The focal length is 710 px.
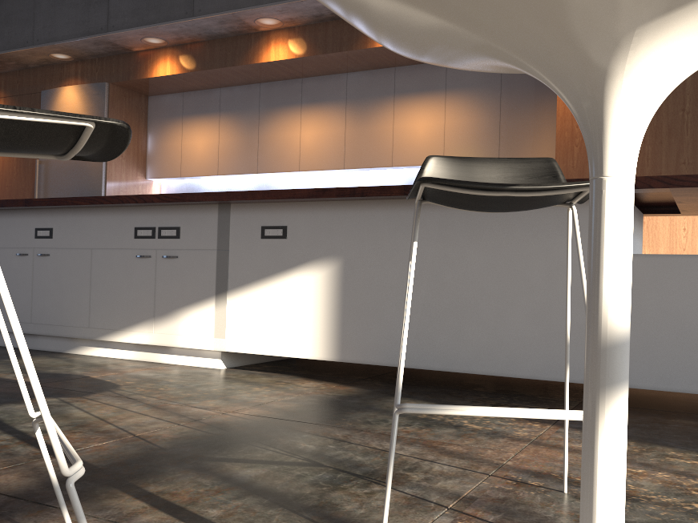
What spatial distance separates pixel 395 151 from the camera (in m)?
6.35

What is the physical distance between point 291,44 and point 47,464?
18.0 feet

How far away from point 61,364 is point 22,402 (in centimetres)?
119

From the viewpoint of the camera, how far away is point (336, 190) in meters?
3.43

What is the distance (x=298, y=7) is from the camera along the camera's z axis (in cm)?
580

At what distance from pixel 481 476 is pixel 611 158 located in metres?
1.27

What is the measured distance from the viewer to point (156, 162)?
764 cm

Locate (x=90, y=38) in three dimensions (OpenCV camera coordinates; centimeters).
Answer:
(-241, -209, 671)

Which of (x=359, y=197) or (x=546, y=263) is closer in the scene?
(x=546, y=263)

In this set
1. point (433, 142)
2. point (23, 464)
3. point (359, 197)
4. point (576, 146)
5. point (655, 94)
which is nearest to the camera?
point (655, 94)

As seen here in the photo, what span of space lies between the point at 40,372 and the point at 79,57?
473 cm

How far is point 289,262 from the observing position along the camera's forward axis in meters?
3.68

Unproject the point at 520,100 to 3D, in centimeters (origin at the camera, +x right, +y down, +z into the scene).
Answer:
(141, -132, 584)

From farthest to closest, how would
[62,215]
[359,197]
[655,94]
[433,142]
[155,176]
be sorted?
[155,176], [433,142], [62,215], [359,197], [655,94]

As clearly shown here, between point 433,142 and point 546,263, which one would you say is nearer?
point 546,263

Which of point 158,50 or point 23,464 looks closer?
point 23,464

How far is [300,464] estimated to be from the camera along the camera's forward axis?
6.41 feet

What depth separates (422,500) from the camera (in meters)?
1.67

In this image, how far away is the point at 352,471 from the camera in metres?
1.90

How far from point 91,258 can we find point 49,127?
359 cm

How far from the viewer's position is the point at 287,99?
690 centimetres

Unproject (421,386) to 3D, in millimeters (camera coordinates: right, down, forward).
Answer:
(357, 619, 3496)

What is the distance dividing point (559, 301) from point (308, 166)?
4.09 meters
